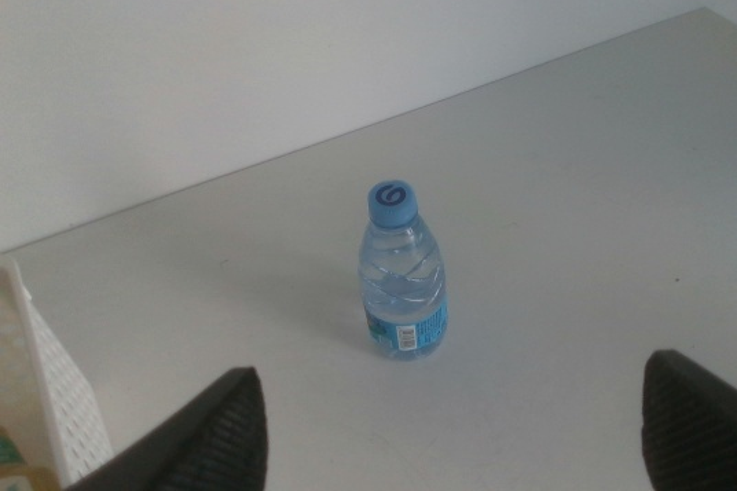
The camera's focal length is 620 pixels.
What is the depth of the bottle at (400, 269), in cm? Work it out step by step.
Actual span ≈ 6.1 cm
Opposite edges: (360, 275), (443, 263)
Apparent span = √((443 − 360)² + (275 − 263)²) = 84 px
Distance from the camera = focal length × actual span / apparent span = 620 × 6.1 / 84 = 45.0 cm
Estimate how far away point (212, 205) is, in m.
0.637
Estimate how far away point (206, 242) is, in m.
0.602
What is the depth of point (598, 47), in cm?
80.5
